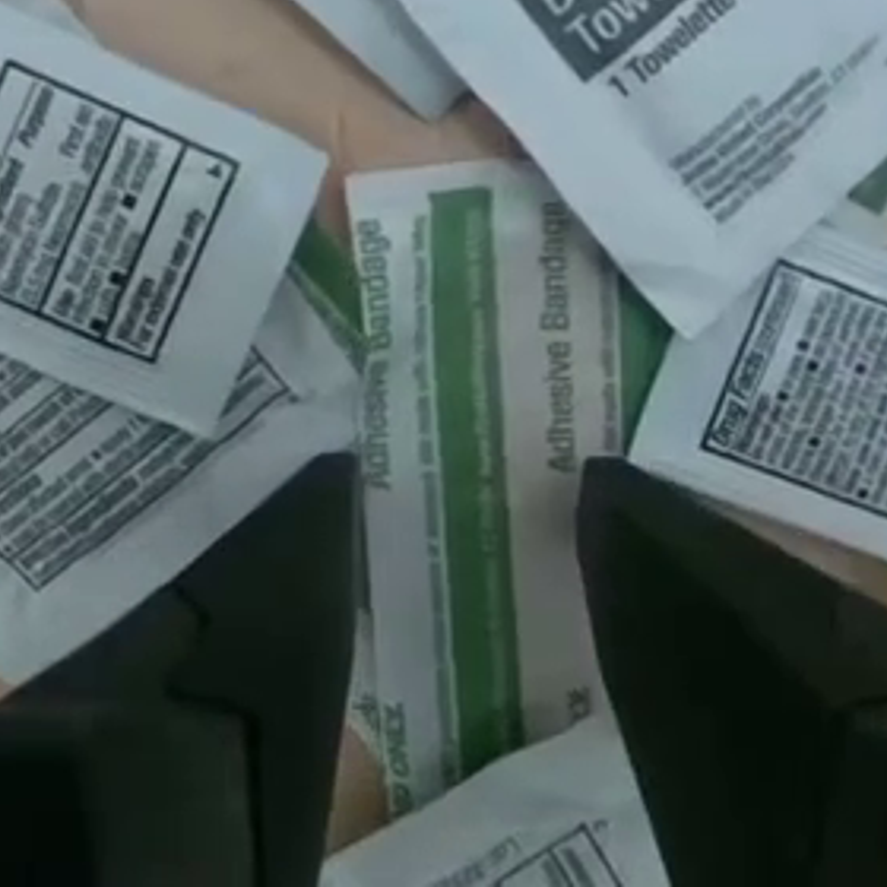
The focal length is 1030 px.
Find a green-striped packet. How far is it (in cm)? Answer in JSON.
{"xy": [514, 343], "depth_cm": 10.4}
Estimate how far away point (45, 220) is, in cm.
10.1
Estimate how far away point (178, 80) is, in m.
0.101
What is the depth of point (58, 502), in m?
0.105
